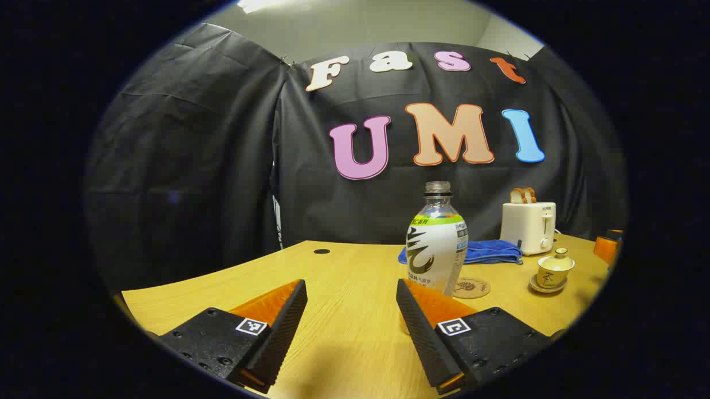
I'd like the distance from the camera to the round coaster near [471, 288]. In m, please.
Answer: around 0.252 m
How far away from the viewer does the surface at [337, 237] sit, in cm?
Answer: around 71.4 cm
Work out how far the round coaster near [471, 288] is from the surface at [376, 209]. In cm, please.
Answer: around 47.0 cm
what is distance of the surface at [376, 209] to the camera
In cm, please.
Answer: around 67.7 cm
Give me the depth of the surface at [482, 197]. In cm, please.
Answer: around 55.7 cm
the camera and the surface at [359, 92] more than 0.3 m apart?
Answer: yes
